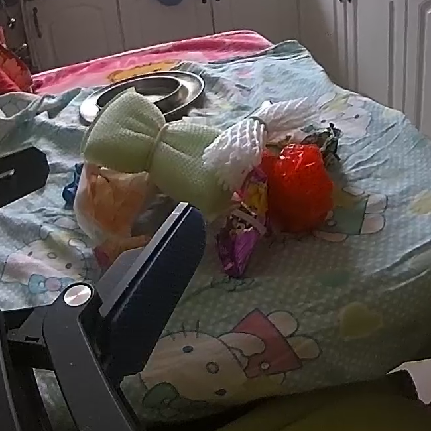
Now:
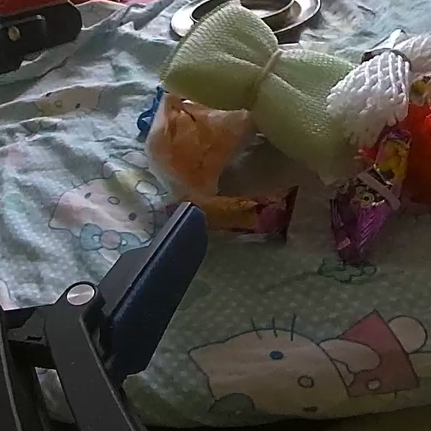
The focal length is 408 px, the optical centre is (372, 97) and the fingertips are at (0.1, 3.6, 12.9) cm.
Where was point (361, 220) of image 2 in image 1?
[237, 244]
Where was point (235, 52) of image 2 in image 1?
[134, 128]
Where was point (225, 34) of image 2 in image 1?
[124, 115]
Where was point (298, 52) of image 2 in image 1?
[180, 125]
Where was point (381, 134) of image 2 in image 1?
[245, 179]
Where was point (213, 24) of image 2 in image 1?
[115, 108]
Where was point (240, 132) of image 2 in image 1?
[143, 190]
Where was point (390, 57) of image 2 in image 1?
[249, 121]
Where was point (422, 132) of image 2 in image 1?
[275, 174]
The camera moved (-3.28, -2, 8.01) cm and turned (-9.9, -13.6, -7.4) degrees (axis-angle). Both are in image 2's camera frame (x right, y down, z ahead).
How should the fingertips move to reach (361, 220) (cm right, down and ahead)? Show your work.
In image 1: (237, 244)
Lens distortion: too large to triangulate
Depth ≈ 21.8 cm
Right of the camera ≈ -0.6 cm
Down from the camera ≈ 6.8 cm
Offset = (right, down, depth) - fingertips = (-0.6, 6.8, 21.8) - (0.1, 3.6, 12.9) = (-0.7, 3.2, 8.9) cm
Is that point where the fingertips would close? no
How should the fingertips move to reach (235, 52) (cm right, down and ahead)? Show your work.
In image 1: (134, 128)
Lens distortion: too large to triangulate
Depth ≈ 23.8 cm
Right of the camera ≈ -8.3 cm
Down from the camera ≈ -2.7 cm
Offset = (right, down, depth) - fingertips = (-8.3, -2.7, 23.8) - (0.1, 3.6, 12.9) = (-8.4, -6.3, 10.9) cm
Is that point where the fingertips would close? no
